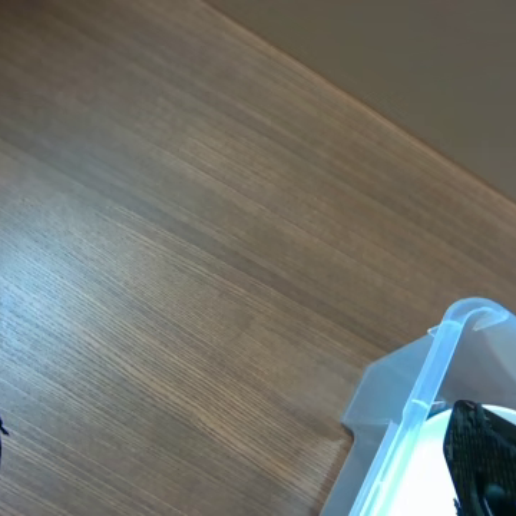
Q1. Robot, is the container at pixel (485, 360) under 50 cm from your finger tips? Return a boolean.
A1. true

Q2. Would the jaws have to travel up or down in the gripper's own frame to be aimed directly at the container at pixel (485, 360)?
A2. down

